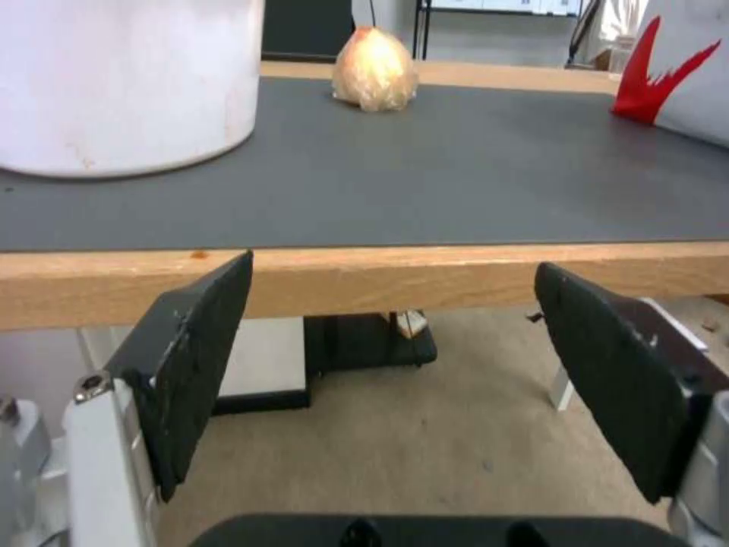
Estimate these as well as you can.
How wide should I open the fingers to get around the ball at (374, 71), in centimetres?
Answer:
Just about 9.3 centimetres.
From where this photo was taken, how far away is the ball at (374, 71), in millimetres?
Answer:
I'd say 383 millimetres.
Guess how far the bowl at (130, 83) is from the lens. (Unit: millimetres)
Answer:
It's 219 millimetres away.
